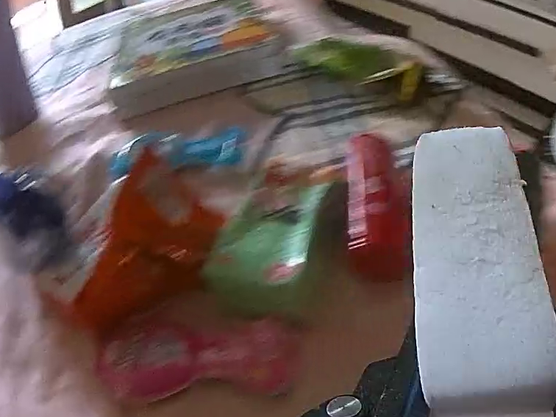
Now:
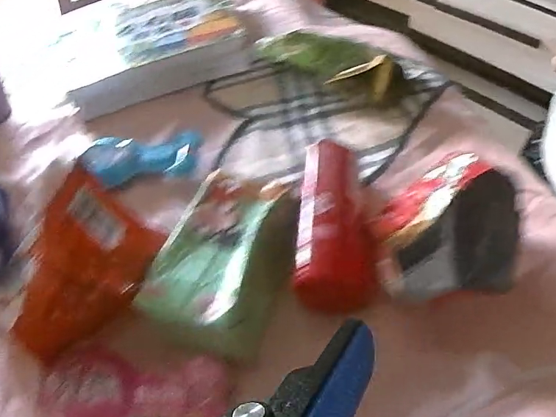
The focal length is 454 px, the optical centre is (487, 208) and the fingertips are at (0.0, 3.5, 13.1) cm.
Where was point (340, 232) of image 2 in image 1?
[389, 210]
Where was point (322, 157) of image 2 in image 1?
[365, 147]
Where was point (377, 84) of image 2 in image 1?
[404, 86]
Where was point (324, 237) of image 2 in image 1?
[376, 213]
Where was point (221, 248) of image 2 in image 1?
[282, 223]
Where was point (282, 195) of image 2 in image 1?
[334, 179]
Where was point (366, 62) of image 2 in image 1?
[395, 66]
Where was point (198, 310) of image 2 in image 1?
[267, 275]
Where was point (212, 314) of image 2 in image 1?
[280, 278]
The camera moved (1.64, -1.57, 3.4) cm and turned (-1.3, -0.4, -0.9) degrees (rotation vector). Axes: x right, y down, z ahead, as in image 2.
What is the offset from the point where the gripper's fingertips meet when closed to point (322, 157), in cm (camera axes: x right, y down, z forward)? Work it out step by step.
Same point in image 1: (365, 147)
Lens distortion: too large to triangulate
Estimated depth ≈ 21.9 cm
Right of the camera ≈ -8.4 cm
Down from the camera ≈ -2.6 cm
Offset = (right, down, depth) − fingertips = (-8.4, -2.6, 21.9) − (0.0, 3.5, 13.1) = (-8.4, -6.1, 8.8) cm
Between the fingers? no
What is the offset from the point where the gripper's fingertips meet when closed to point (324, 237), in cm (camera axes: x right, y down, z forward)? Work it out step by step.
Same point in image 1: (376, 213)
Lens distortion: too large to triangulate
Estimated depth ≈ 18.4 cm
Right of the camera ≈ -6.9 cm
Down from the camera ≈ 1.2 cm
Offset = (right, down, depth) − fingertips = (-6.9, 1.2, 18.4) − (0.0, 3.5, 13.1) = (-6.9, -2.3, 5.3) cm
Between the fingers? no
